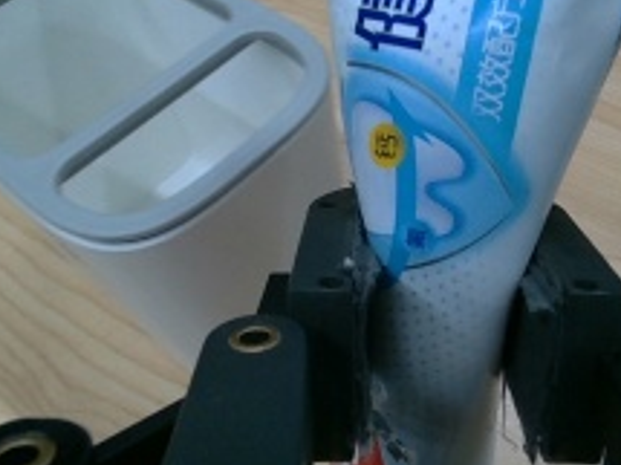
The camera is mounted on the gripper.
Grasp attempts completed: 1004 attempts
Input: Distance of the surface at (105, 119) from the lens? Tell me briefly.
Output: 15.3 centimeters, roughly.
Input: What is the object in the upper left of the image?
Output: A white container with a grey divided rim
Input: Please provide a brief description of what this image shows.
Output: A dark gripper holds a blue and white toothpaste tube beside a white holder with a grey divided rim on a light wooden surface.
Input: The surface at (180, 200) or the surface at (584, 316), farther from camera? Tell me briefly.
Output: The surface at (180, 200) is the more distant one.
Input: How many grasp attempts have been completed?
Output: 1004 attempts
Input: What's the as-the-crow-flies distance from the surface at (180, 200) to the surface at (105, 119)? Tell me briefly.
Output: Looks like 3.4 centimeters.
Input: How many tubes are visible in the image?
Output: One tube
